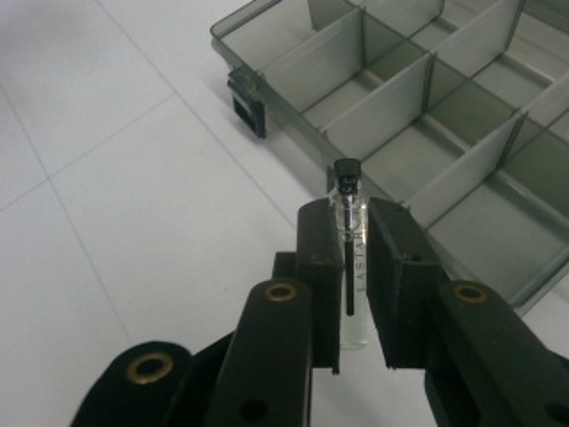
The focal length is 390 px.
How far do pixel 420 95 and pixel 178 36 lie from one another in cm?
18.1

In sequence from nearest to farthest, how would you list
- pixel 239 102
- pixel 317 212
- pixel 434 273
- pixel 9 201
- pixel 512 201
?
pixel 434 273
pixel 317 212
pixel 512 201
pixel 239 102
pixel 9 201

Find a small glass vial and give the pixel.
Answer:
(349,258)

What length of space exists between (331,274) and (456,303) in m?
0.02

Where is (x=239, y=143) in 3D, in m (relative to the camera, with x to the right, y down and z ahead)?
(-0.025, -0.040, 0.221)

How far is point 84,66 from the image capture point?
0.928 feet

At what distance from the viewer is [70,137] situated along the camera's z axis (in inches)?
9.97

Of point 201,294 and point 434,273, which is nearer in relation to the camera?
point 434,273

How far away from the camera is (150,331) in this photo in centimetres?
18.3

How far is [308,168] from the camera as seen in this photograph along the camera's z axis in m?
0.20

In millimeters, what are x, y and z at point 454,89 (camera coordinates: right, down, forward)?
(76, -55, 167)

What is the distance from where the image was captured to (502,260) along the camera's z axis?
15.9 cm

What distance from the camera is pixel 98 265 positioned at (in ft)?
0.67

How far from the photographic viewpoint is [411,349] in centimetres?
7.5

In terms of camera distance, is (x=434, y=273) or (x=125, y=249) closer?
(x=434, y=273)

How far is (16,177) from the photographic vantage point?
248 mm

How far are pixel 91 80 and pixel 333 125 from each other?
19.8 centimetres

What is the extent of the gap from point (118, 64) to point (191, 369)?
0.887 ft
